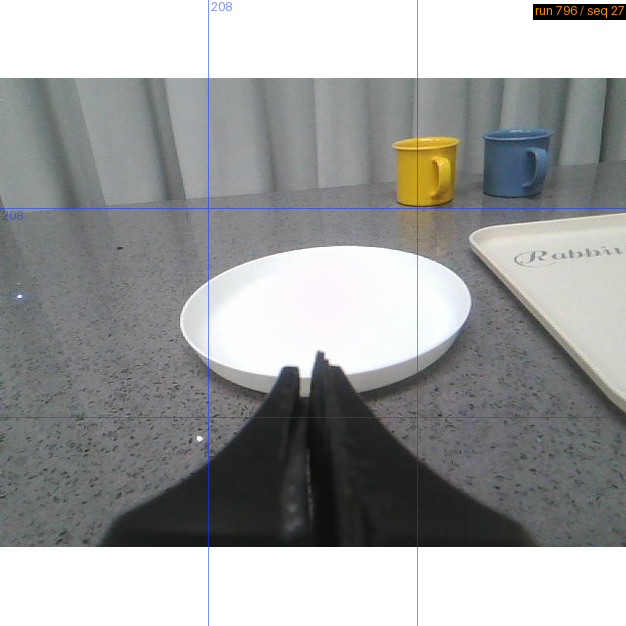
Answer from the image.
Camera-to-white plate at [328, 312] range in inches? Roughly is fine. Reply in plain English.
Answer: The camera is 13 in from the white plate at [328, 312].
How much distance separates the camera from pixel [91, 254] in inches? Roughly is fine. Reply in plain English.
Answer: Depth: 20 in.
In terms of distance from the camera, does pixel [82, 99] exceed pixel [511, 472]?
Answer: yes
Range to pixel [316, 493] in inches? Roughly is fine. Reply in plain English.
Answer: It's about 4 in away.
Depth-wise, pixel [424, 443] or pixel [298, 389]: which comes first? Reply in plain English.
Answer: Pixel [298, 389], it seems.
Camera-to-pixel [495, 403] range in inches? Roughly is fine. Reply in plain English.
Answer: The depth is 9 in.
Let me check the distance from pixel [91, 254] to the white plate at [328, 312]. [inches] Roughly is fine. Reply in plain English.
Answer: Estimated: 12 in.
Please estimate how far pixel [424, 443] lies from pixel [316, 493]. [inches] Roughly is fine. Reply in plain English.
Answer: It's about 5 in.
